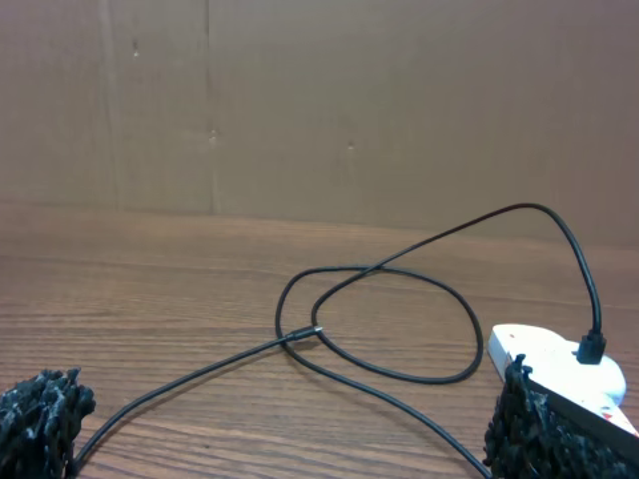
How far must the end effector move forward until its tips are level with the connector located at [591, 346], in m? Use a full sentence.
In the gripper's forward direction, the gap from the tips to the connector located at [591, 346] measures 0.158 metres.
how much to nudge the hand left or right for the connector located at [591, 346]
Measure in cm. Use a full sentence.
The lateral offset of the connector located at [591, 346] from the gripper fingertips is 19.9 centimetres to the right.
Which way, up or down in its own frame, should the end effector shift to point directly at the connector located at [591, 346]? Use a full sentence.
In the gripper's frame, the vertical direction toward the connector located at [591, 346] is down.
